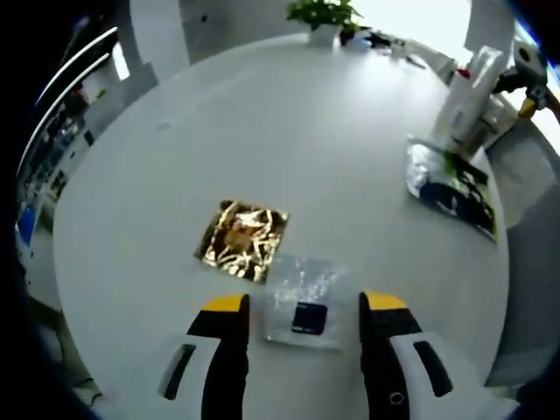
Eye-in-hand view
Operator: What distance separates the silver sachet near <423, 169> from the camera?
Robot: 6.9 in
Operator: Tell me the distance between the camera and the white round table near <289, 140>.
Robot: 8.0 in
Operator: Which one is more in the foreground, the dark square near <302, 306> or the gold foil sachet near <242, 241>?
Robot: the dark square
